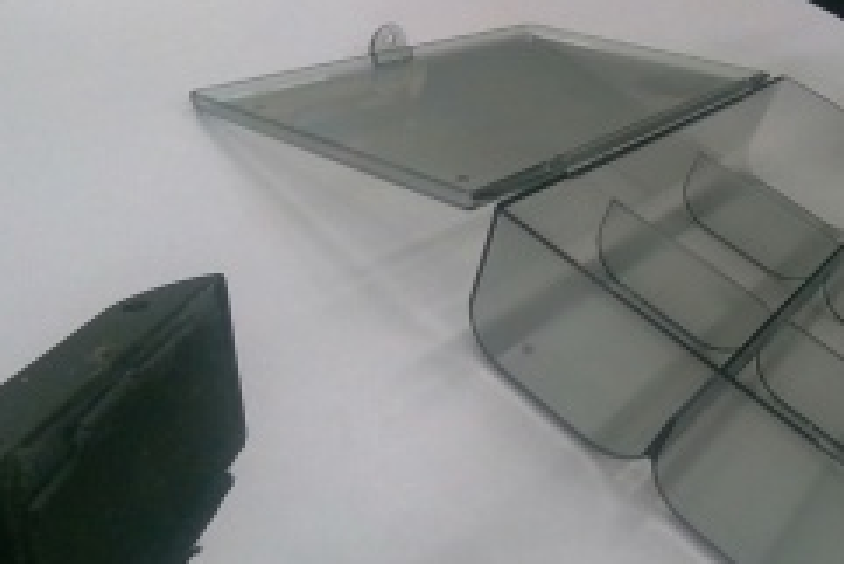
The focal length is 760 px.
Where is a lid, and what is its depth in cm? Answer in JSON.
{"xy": [467, 117], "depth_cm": 28.9}
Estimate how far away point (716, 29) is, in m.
0.467
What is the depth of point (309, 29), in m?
0.314
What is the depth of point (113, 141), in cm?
22.6
